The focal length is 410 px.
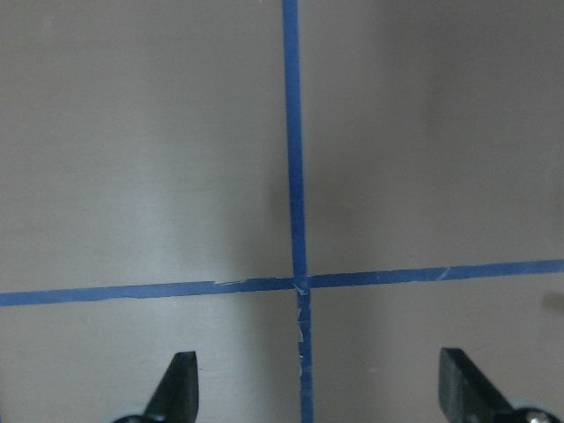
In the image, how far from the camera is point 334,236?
11.43 inches

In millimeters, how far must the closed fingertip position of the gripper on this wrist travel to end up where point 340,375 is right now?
168

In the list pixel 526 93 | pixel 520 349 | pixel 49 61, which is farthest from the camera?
pixel 520 349

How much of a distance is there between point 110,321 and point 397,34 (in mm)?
280

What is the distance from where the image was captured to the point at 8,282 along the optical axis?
0.284m

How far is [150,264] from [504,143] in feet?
0.861

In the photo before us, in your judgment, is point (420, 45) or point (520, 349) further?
point (520, 349)

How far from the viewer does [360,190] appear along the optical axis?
11.23 inches

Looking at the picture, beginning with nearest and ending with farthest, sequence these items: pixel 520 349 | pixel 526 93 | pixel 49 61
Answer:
1. pixel 49 61
2. pixel 526 93
3. pixel 520 349

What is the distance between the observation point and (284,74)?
10.54 inches

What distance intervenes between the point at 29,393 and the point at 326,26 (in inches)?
13.22

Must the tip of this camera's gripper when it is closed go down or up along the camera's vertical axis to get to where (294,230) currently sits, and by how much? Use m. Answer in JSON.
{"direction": "up", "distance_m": 0.045}

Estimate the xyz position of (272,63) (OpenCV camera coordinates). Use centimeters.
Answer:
(-0.9, -9.7, 26.6)

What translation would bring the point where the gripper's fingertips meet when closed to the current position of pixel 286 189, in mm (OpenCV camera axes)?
(-11, -74, 122)

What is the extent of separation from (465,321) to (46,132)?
0.326m

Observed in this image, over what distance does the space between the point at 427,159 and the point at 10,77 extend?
0.920 feet

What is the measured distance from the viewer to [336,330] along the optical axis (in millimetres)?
304

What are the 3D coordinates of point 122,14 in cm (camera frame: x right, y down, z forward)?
(-10.3, -12.4, 25.6)

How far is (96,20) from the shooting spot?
256 millimetres

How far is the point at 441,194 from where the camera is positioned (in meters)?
0.289

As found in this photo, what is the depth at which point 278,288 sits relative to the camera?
0.295 m

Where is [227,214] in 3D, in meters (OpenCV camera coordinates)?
(-0.040, 0.003, 0.283)

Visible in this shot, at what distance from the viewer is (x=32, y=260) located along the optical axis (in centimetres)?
28.2

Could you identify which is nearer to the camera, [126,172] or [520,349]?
[126,172]

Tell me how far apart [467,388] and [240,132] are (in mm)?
203

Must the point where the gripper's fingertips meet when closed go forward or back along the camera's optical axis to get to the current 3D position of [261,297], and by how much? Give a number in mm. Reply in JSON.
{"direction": "forward", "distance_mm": 135}
